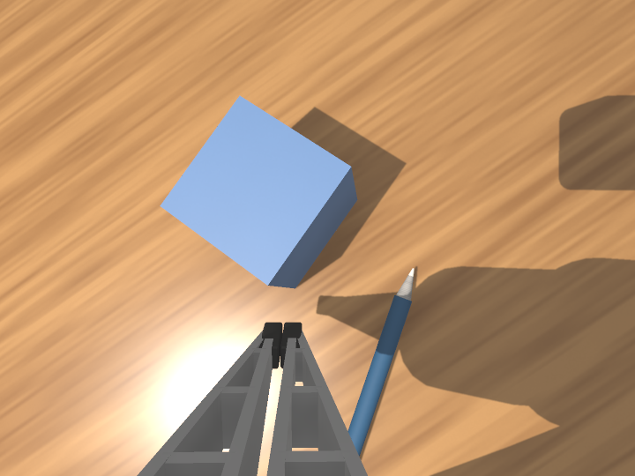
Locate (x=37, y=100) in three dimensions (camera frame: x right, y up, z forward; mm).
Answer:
(-157, 78, 235)

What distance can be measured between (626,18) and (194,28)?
0.705 feet

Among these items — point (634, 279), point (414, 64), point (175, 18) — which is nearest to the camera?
point (634, 279)

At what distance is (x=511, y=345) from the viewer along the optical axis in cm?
18.3

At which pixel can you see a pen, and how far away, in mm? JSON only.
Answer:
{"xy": [380, 364], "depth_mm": 182}

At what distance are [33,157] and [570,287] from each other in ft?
0.915

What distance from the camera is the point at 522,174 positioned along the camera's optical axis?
0.193 meters

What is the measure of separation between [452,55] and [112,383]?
0.233 m

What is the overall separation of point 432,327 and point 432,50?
13.5 cm

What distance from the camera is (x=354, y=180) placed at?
203 millimetres

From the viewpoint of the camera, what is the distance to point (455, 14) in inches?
8.19

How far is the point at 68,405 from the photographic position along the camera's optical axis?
0.207 metres

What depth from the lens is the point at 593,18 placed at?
19.8cm

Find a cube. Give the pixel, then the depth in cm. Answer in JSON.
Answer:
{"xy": [264, 195], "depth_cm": 15.3}

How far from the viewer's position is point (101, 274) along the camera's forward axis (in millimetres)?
214

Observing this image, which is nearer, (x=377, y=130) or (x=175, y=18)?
(x=377, y=130)

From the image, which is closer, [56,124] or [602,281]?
[602,281]

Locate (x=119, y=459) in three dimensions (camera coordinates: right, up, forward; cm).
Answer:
(-9.5, -10.6, 20.0)

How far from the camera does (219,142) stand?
15.9 centimetres
